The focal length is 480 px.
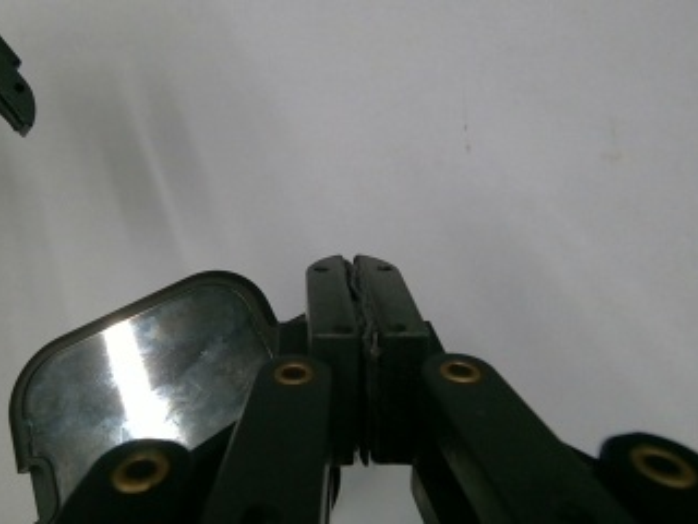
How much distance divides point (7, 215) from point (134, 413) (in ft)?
0.624

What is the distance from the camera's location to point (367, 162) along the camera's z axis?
0.828 ft

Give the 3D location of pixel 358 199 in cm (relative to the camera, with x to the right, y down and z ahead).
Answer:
(0.4, -3.2, 24.3)

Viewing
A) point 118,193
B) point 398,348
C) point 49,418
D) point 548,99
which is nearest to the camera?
point 398,348

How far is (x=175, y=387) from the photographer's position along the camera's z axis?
12.1 centimetres

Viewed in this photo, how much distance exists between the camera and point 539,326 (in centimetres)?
21.3

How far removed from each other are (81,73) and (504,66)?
257mm

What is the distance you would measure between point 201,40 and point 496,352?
253 mm

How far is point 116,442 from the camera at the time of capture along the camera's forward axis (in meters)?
0.114

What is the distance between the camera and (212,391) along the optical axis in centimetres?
12.2

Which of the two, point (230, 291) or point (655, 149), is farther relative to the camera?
point (655, 149)

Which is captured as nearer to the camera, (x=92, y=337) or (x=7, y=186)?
(x=92, y=337)

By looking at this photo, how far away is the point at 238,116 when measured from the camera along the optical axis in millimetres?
267

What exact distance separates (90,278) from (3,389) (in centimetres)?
6.2

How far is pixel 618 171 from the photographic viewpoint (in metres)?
0.247

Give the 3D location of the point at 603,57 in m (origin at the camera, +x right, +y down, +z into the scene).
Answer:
(0.144, -0.116, 0.281)

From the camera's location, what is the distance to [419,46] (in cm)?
28.8

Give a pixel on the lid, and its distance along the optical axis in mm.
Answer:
[142, 365], 123 mm
